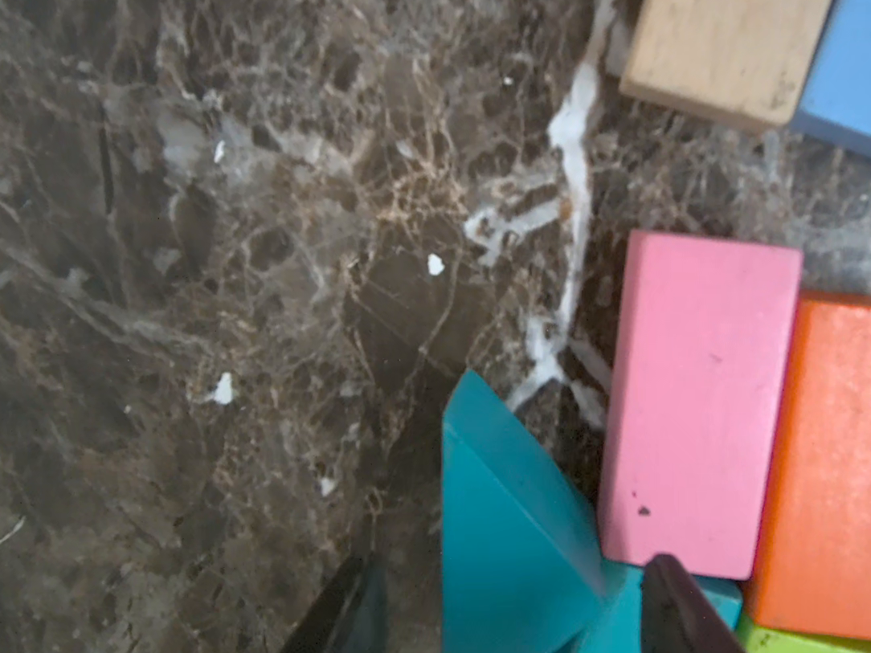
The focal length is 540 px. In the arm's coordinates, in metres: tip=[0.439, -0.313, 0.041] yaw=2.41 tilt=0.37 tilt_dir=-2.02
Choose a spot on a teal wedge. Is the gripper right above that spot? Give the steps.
Teal wedge: pixel (513, 505)
Spot straight below the gripper: (509, 582)
Gap right in the picture ≈ 0.002 m
Gap up in the picture ≈ 0.016 m
Picture right, in the arm's axes = (cos(yaw), sin(yaw)) = (cos(2.41), sin(2.41)) = (-0.744, 0.668)
Picture up, in the arm's axes = (-sin(yaw), cos(yaw)) = (-0.668, -0.744)
Move = gap right × picture right + gap up × picture up = 0.002 × (-0.744, 0.668) + 0.016 × (-0.668, -0.744) = (-0.012, -0.011) m
New position = tip + move = (0.439, -0.313) + (-0.012, -0.011) = (0.427, -0.324) m
Distance to move = √((-0.012)² + (-0.011)²) = 0.016 m
Lined up (within 0.02 m)? 0.016 < 0.02, so yes
